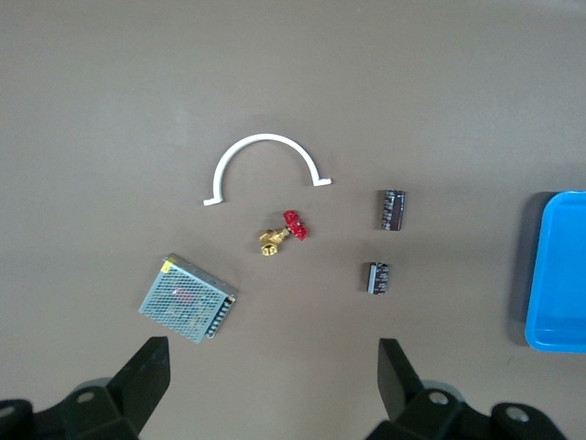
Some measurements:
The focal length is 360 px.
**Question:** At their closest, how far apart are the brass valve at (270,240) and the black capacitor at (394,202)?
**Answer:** 117 mm

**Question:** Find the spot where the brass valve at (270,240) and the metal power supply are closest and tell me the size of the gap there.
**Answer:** 78 mm

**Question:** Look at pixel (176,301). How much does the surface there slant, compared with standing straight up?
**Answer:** 85 deg

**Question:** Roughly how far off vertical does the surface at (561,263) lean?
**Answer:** 90 deg

